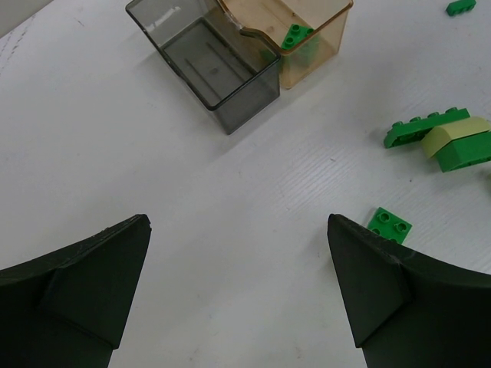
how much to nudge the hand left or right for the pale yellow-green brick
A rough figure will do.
Right by 17 cm.
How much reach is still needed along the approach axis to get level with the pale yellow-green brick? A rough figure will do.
11 cm.
